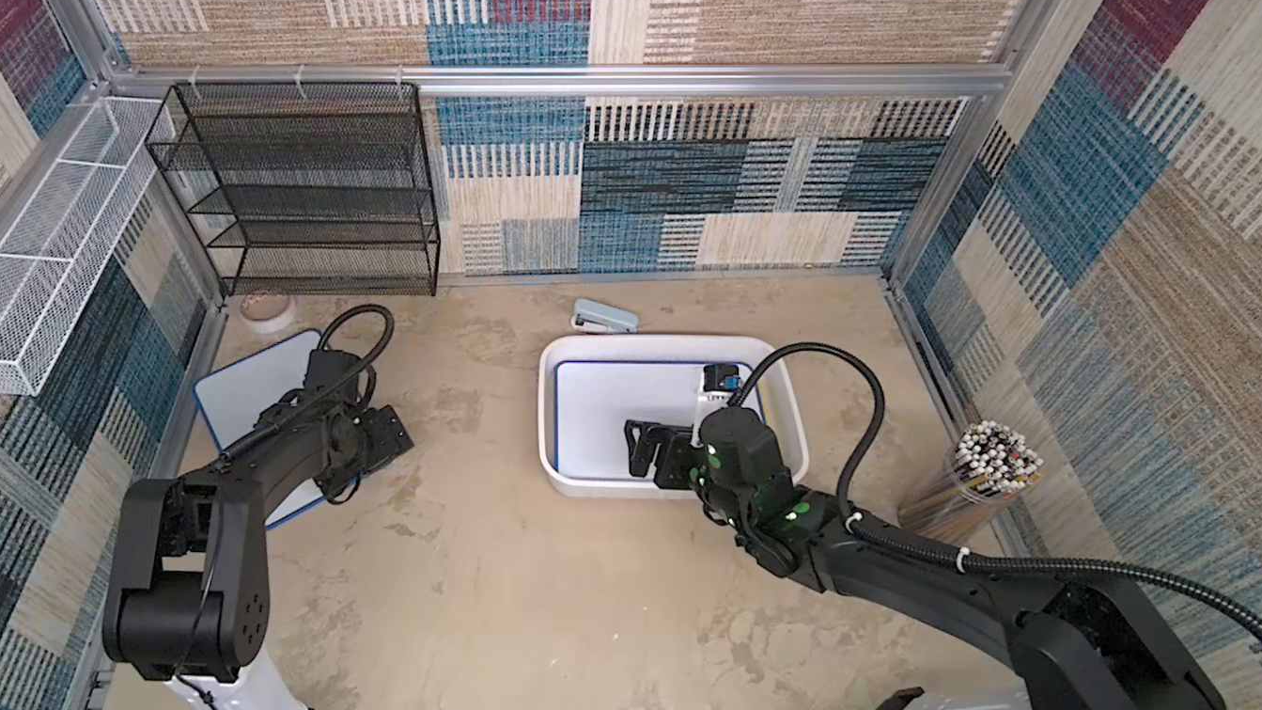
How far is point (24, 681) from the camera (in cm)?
80.0
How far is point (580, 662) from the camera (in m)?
0.843
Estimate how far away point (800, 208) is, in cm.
118.3
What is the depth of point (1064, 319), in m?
0.892
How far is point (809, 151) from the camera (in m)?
1.095
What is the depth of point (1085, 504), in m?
0.863
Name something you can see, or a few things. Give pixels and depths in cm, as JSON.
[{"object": "white wire mesh basket", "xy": [6, 331], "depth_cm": 71.6}, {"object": "cup of pencils", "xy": [988, 464], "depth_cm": 78.9}, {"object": "black wire mesh shelf", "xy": [290, 188], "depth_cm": 111.8}, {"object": "tape roll", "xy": [260, 310], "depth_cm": 119.2}]
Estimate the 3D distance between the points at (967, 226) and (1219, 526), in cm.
53.2
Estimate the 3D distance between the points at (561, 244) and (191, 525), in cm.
81.7
